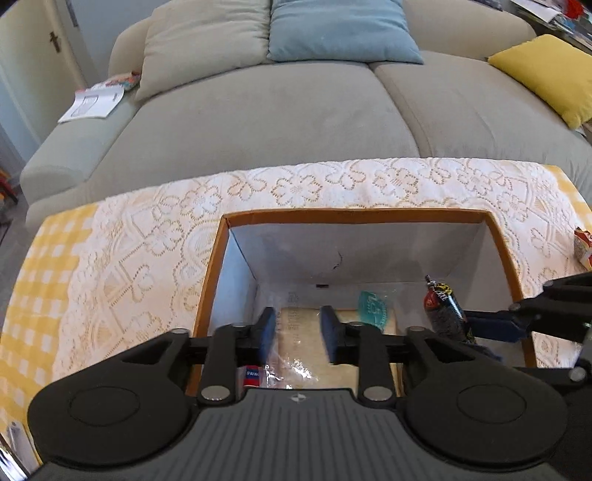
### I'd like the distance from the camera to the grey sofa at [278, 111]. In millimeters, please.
497 mm.

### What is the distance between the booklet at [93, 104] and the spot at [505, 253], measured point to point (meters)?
1.014 m.

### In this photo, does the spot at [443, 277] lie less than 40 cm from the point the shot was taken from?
Yes.

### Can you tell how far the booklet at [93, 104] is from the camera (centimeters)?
60.2 cm.

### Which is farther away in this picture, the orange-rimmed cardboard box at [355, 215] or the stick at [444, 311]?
The orange-rimmed cardboard box.

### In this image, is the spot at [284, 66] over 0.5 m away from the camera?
Yes.

